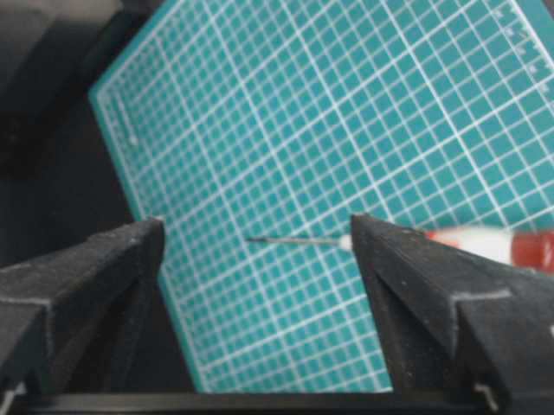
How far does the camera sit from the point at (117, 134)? 17.0 in
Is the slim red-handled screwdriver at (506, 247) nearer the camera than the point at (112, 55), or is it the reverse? the slim red-handled screwdriver at (506, 247)
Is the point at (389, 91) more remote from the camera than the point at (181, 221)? no
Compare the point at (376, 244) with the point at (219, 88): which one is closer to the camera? the point at (376, 244)
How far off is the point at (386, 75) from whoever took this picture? 11.3 in
